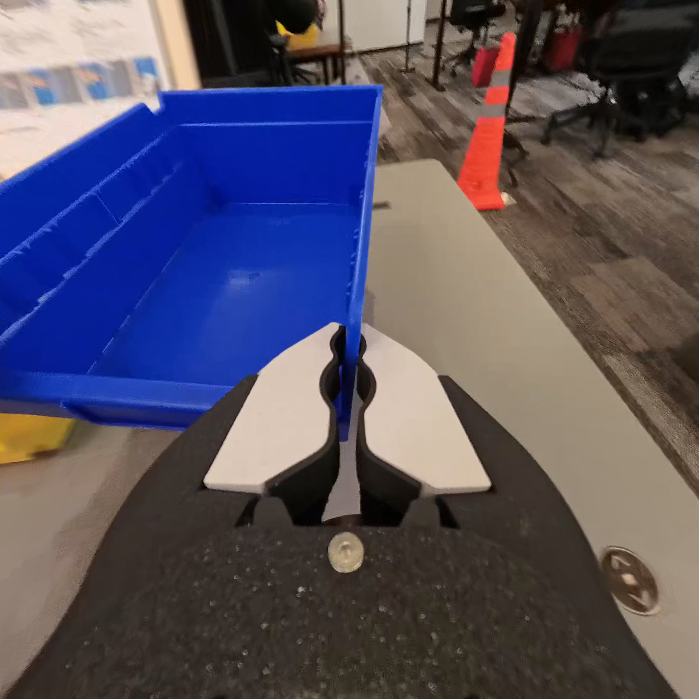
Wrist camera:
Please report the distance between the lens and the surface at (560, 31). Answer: 131.4 inches
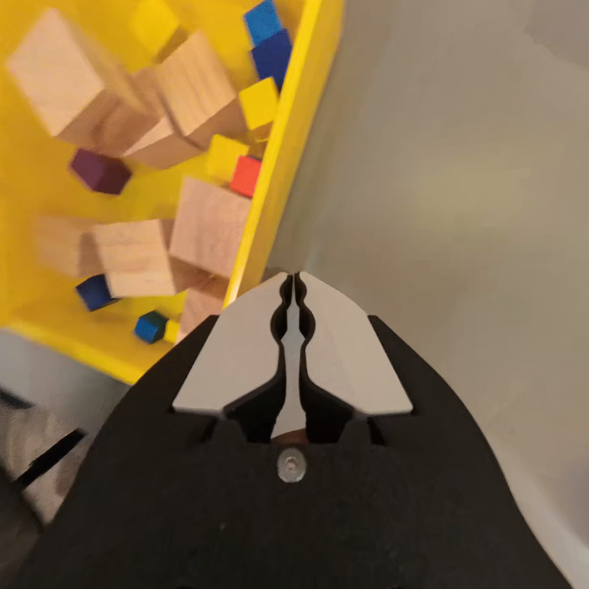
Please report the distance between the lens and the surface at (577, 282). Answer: 6.8 inches
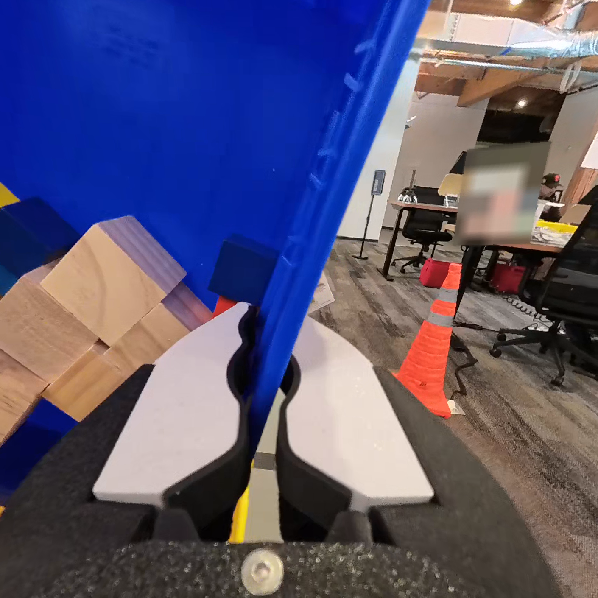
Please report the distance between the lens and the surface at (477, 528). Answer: 2.3 inches
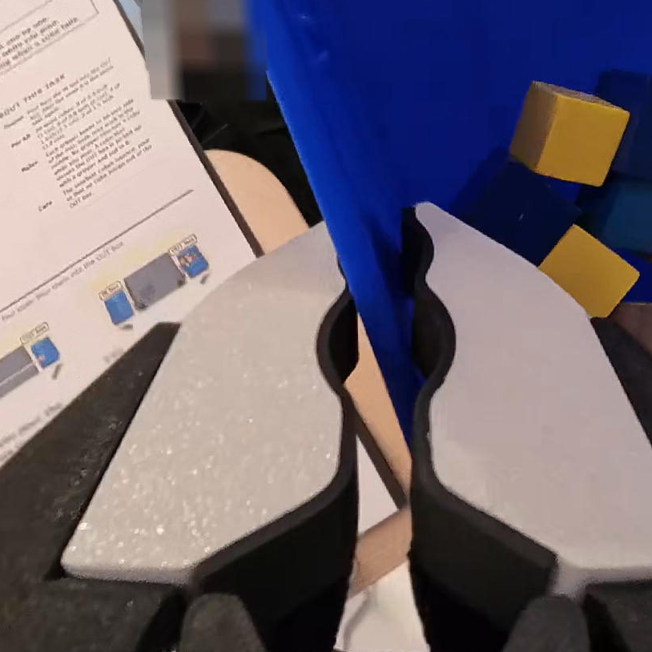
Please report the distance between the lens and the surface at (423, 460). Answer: 2.9 inches
